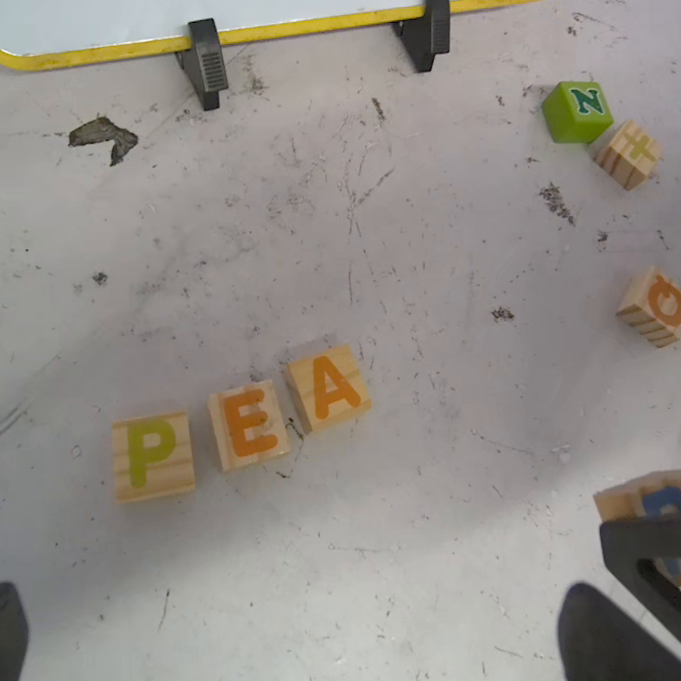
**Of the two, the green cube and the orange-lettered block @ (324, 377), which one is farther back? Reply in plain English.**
That would be the green cube.

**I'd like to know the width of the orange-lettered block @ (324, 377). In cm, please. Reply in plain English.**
Around 3.2 cm, I'd say.

